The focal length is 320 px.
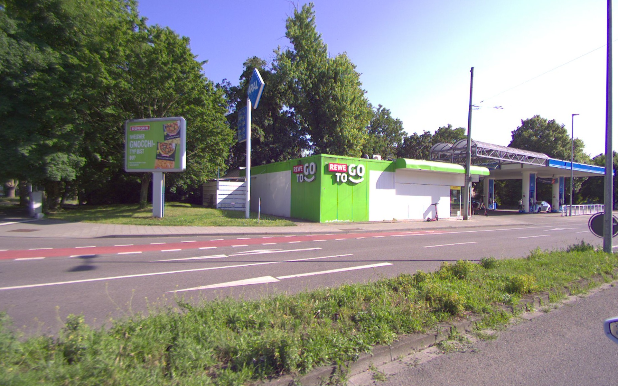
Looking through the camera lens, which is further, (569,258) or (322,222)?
(322,222)

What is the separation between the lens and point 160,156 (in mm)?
17386

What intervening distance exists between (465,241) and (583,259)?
4220mm

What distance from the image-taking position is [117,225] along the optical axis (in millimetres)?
14575

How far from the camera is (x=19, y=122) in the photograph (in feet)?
57.0

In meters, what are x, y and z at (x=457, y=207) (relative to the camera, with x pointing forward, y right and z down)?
(25.16, 11.64, 0.90)

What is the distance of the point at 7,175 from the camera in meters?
17.7

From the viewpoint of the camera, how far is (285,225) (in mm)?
15605

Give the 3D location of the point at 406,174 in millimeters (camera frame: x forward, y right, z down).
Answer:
(21983, 6567, -1392)

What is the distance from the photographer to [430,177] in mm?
23279

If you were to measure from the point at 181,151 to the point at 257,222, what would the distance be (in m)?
5.66

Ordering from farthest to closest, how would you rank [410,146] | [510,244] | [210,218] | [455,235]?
[410,146]
[210,218]
[455,235]
[510,244]

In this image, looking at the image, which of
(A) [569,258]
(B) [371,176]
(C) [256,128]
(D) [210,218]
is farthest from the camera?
(C) [256,128]

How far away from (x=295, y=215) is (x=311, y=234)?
731 cm

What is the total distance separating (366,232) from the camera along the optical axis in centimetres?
1398

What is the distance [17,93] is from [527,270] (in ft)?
84.3

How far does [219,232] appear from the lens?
43.8ft

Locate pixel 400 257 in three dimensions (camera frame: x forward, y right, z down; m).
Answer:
(7.90, 2.24, 1.49)

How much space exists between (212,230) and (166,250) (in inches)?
169

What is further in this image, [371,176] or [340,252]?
[371,176]

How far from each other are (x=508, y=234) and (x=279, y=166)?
14.2 m

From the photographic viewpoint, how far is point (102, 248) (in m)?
9.06

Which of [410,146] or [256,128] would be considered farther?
[410,146]
